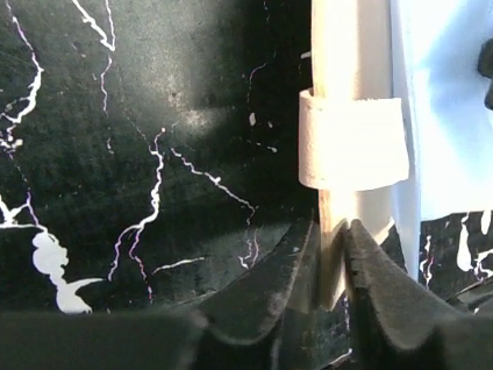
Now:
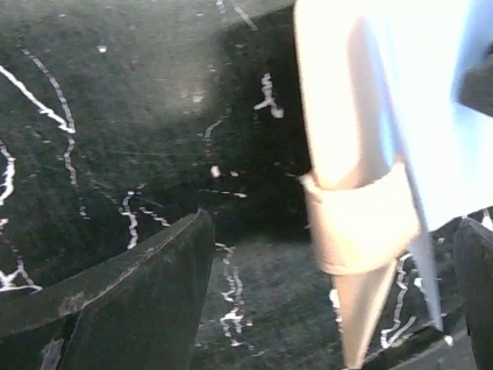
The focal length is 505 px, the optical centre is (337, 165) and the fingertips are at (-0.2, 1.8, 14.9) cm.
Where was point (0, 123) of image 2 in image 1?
[35, 25]
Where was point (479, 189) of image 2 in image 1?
[490, 191]
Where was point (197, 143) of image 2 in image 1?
[238, 85]
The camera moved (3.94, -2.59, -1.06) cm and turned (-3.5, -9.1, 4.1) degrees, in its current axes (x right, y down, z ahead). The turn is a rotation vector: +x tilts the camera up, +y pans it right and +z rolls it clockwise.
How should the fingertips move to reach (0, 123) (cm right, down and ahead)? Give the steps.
In image 1: (35, 25)
Lens distortion: small
Without the rotation = (35, 25) rotated by (3.5, 9.1, -4.1) degrees = (122, 22)
Parallax in x = 122 − 0 = 122 px
Pixels from centre = 122 − 337 = -215 px
Depth = (focal length × move right − pixels from centre × move ahead) ÷ parallax = (505 × 3.94 − (-215) × (-1.06)) ÷ 122 = (1989.7 − 227.9) ÷ 122 = 1761.8 ÷ 122 = 14.4 cm
Right of the camera = (x − centre x) × depth ÷ focal length = (0 − 337) × 14.4 ÷ 505 = -9.6 cm
Down from the camera = (y − centre y) × depth ÷ focal length = (123 − 165) × 14.4 ÷ 505 = -1.2 cm
From the fingertips = (right, down, depth) − fingertips = (-9.6, -1.2, 14.4) − (-0.2, 1.8, 14.9) = (-9.4, -3.0, -0.5) cm
Between the fingers? no
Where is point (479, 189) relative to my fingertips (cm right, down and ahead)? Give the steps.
In image 1: (490, 191)
Lens distortion: small
Without the rotation = (490, 191) rotated by (3.5, 9.1, -4.1) degrees = (583, 146)
Parallax in x = 583 − 479 = 104 px
Pixels from centre = 583 − 337 = 246 px
Depth = (focal length × move right − pixels from centre × move ahead) ÷ parallax = (505 × 3.94 − 246 × (-1.06)) ÷ 104 = (1989.7 − (-260.76)) ÷ 104 = 2250.46 ÷ 104 = 21.6 cm
Right of the camera = (x − centre x) × depth ÷ focal length = (479 − 337) × 21.6 ÷ 505 = 6.1 cm
Down from the camera = (y − centre y) × depth ÷ focal length = (189 − 165) × 21.6 ÷ 505 = 1.0 cm
From the fingertips = (right, down, depth) − fingertips = (6.1, 1.0, 21.6) − (-0.2, 1.8, 14.9) = (6.3, -0.8, 6.7) cm
Between the fingers? no
